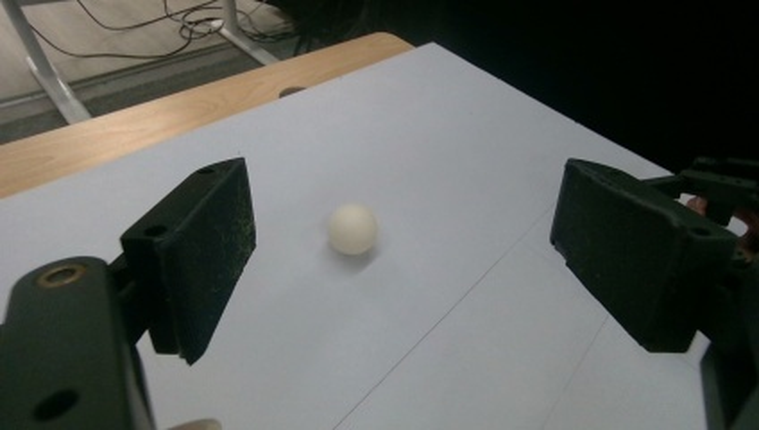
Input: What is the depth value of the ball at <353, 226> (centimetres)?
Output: The distance between the lens and the ball at <353, 226> is 29.3 cm.
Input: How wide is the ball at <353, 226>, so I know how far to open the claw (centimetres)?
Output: Edge to edge, the ball at <353, 226> spans 3.9 cm.
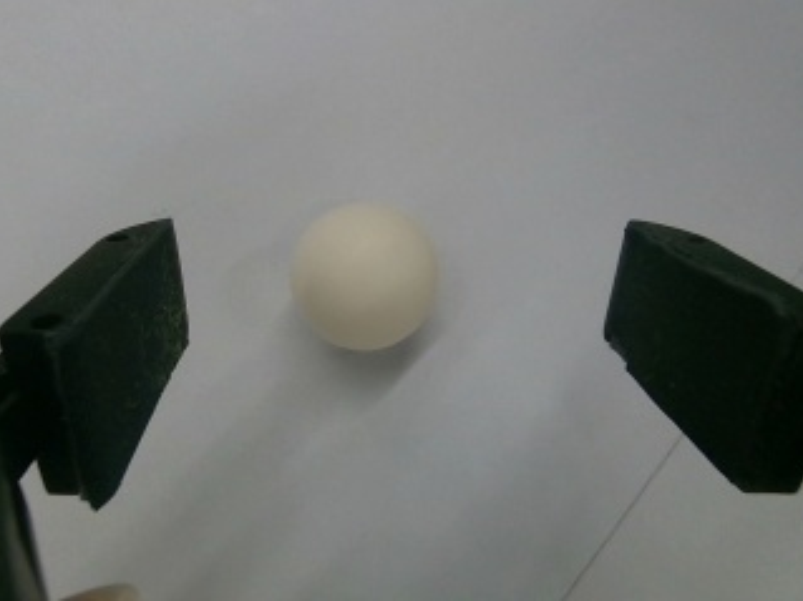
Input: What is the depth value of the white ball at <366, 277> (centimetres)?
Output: The distance between the lens and the white ball at <366, 277> is 13.3 cm.
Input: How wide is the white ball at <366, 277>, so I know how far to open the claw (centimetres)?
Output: Edge to edge, the white ball at <366, 277> spans 3.8 cm.
